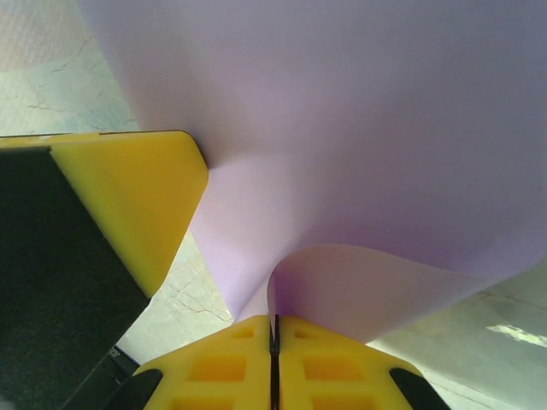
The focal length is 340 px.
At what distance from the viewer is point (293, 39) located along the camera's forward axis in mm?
62

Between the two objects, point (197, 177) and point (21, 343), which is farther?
point (197, 177)

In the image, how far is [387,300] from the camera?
0.260 feet

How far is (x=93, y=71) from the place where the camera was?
0.109 meters

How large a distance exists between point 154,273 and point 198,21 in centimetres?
5.5

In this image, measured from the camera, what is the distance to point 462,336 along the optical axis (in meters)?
0.072

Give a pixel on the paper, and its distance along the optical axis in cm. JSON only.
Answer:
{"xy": [359, 128], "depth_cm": 6.3}

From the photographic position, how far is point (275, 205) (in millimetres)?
88

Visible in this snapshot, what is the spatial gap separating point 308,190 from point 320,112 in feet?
0.063

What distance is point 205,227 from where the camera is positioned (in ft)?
0.378

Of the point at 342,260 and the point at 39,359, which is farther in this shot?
the point at 342,260

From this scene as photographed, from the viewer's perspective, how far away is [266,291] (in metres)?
0.110

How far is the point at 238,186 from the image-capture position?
0.093 m

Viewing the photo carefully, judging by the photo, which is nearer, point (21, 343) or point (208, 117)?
point (21, 343)

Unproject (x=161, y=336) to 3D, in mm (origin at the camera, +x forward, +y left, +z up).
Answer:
(222, 71, -87)

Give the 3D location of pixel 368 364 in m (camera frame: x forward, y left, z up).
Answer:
(0.064, -0.019, -0.031)

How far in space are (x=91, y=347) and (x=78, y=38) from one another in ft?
0.306

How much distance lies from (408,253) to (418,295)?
0.037ft
